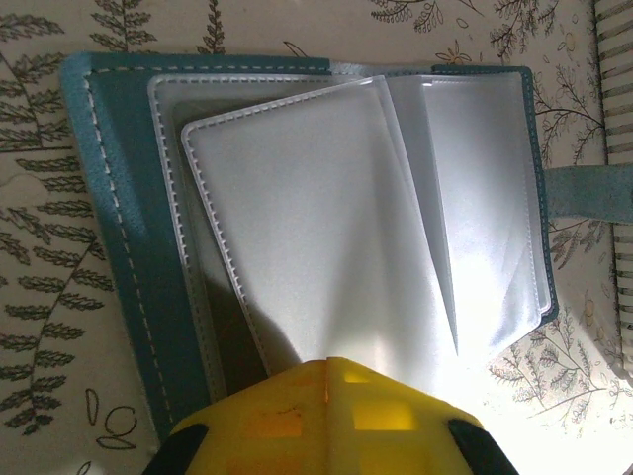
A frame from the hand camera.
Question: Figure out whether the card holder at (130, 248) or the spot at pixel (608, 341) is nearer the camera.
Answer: card holder at (130, 248)

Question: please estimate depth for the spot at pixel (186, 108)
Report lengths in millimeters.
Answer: 81

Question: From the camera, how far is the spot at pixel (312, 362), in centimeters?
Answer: 8.8

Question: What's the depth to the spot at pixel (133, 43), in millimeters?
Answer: 78

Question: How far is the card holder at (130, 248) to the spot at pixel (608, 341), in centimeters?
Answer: 24.4

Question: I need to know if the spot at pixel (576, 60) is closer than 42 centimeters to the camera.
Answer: yep

